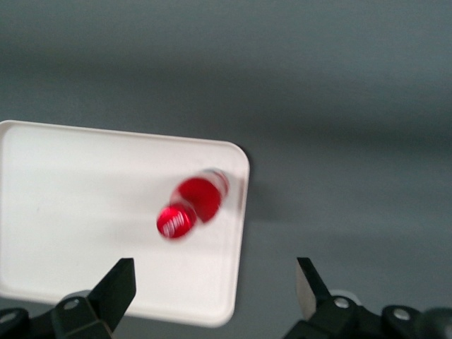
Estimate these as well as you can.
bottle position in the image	x=192, y=203
